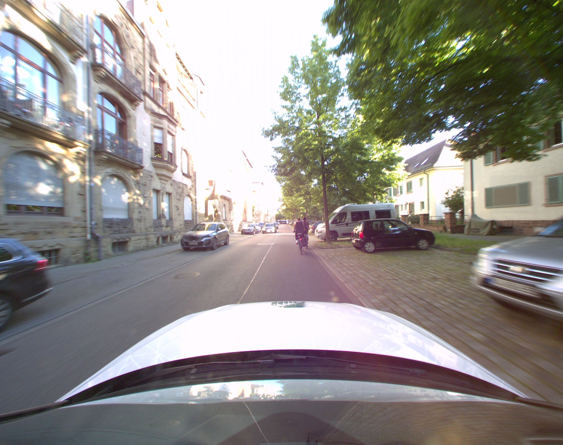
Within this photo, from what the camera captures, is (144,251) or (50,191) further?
(144,251)

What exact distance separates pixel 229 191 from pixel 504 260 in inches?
1114

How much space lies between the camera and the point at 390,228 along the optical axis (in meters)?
10.4

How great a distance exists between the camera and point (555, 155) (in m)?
10.5

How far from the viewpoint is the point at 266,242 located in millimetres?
15159

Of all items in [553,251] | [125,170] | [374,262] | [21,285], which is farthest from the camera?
[125,170]

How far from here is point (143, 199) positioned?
39.7 ft

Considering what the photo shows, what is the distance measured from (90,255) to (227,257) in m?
5.36

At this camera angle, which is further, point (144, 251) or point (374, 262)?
point (144, 251)

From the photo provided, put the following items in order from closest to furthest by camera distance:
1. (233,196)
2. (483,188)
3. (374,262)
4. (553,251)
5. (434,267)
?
(553,251) → (434,267) → (374,262) → (483,188) → (233,196)

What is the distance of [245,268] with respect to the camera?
7059 mm

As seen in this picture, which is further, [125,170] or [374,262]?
[125,170]

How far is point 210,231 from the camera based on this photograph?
1249 cm

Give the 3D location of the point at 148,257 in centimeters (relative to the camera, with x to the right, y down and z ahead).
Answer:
(-613, 161, 939)

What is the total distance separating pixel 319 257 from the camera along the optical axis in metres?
8.99

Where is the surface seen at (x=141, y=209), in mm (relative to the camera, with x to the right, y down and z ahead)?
(-8120, -642, 11878)

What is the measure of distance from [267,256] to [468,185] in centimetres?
1612

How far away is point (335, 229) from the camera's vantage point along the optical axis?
46.6 feet

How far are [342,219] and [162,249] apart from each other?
1199 centimetres

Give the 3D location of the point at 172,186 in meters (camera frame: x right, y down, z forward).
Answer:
(-8.14, -2.49, 15.15)

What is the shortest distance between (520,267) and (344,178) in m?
10.1

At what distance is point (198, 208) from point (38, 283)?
16.5 metres

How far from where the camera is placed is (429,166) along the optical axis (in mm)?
22448
